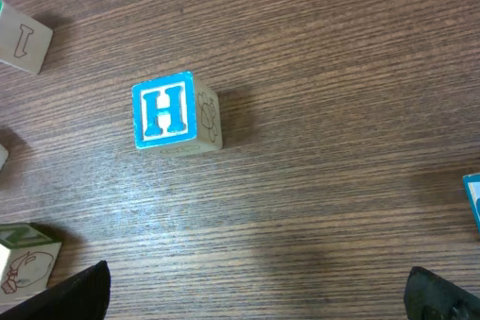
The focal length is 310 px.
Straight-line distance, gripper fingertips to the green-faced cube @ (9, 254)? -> About 13.3 centimetres
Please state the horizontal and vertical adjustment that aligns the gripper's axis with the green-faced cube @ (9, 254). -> Left: 12.2 centimetres, down: 2.9 centimetres
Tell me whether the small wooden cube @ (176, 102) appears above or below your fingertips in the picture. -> Above
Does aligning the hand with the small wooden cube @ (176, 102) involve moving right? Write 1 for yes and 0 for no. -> 0
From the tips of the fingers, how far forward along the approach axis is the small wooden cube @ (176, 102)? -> About 5.9 centimetres
